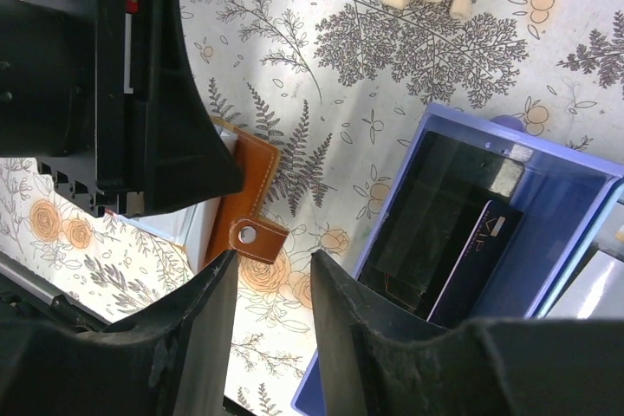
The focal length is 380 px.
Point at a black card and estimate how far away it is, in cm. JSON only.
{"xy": [491, 233], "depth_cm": 19.2}
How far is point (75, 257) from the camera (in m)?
0.334
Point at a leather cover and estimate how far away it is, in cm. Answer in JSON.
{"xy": [256, 155], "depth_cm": 21.9}
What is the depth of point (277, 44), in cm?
25.0
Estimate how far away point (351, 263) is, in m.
0.252
